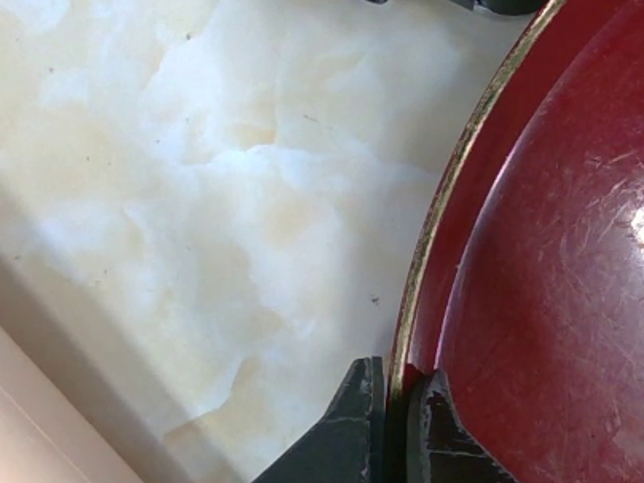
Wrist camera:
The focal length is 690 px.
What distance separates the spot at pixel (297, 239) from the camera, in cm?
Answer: 15.9 cm
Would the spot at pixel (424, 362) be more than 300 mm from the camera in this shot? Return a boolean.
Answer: False
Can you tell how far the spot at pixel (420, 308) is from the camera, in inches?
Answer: 5.4 in
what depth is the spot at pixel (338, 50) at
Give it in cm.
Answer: 15.9 cm
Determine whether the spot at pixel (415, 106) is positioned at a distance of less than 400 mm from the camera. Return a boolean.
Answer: True
